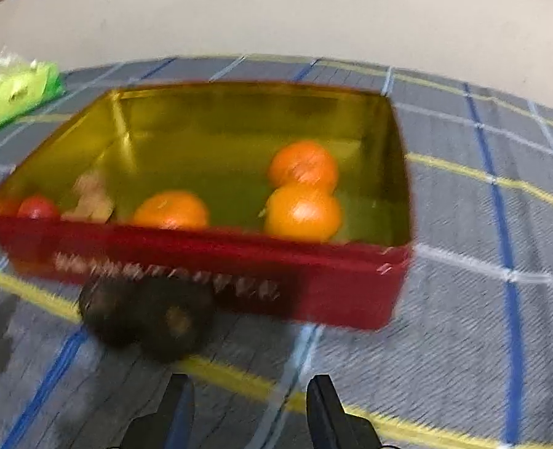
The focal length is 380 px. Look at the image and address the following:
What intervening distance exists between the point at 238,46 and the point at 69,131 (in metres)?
0.468

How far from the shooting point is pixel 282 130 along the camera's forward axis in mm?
303

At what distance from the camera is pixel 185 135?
31.5 centimetres

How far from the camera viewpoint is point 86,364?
154 millimetres

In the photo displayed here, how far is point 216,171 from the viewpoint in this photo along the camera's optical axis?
27.3 centimetres

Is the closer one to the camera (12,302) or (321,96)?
(12,302)

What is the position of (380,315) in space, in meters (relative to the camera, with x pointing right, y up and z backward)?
(0.047, -0.039, -0.161)

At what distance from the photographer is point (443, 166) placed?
0.928 feet

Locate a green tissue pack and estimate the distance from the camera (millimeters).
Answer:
[18, 93], 415 millimeters

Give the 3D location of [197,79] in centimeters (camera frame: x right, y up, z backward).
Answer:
(-9.6, 18.8, -45.2)

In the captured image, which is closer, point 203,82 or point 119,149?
point 203,82

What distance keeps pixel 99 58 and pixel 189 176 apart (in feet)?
2.082

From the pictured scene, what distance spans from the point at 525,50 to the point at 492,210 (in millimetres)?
472

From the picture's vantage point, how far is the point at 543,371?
14.4cm

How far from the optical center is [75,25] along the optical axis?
2.174ft

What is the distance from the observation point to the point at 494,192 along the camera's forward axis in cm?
26.0

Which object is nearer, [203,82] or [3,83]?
[203,82]

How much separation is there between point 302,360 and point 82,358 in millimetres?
105
